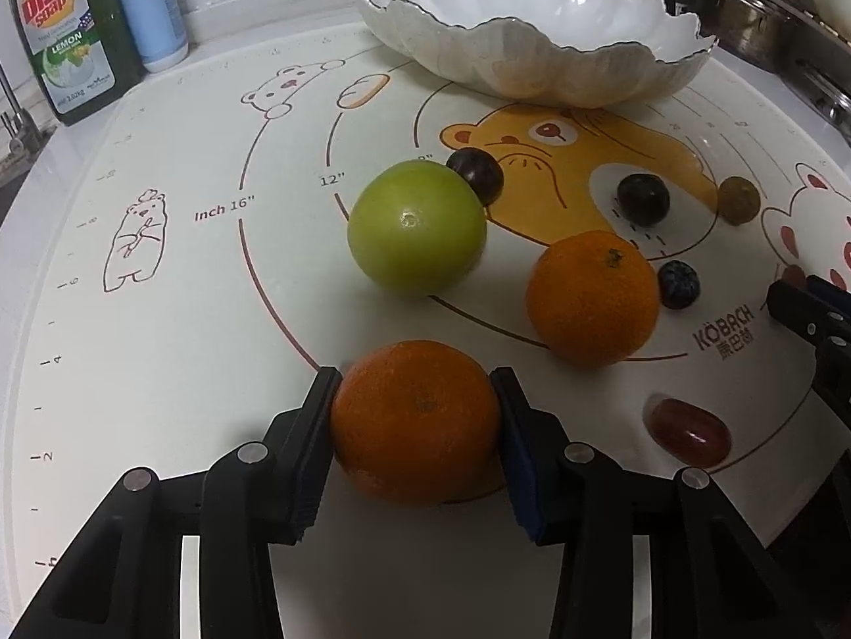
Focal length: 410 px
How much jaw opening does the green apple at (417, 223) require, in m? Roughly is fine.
0.05
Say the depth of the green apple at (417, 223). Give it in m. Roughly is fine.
0.12
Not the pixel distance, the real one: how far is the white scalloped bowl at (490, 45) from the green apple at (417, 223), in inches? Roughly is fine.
5
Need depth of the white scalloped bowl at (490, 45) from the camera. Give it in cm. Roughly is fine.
18
